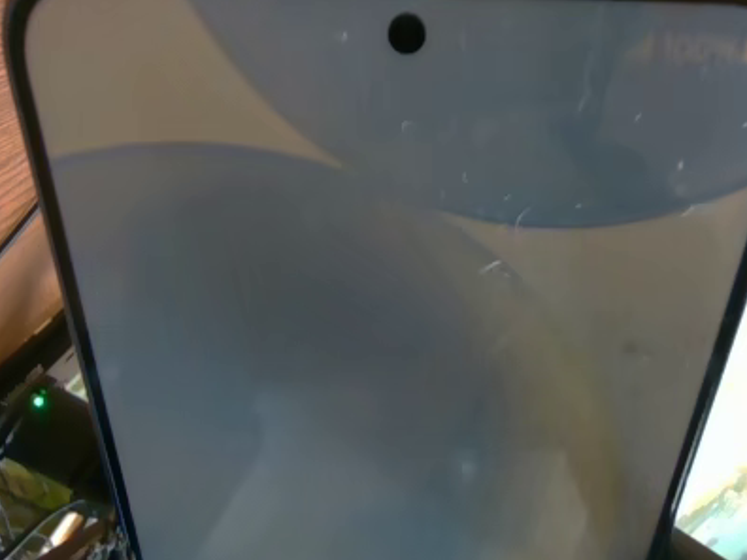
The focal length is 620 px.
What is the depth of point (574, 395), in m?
0.07
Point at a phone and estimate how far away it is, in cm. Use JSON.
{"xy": [402, 370], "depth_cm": 7.1}
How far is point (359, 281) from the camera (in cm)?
6.7
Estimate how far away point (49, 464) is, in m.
0.43
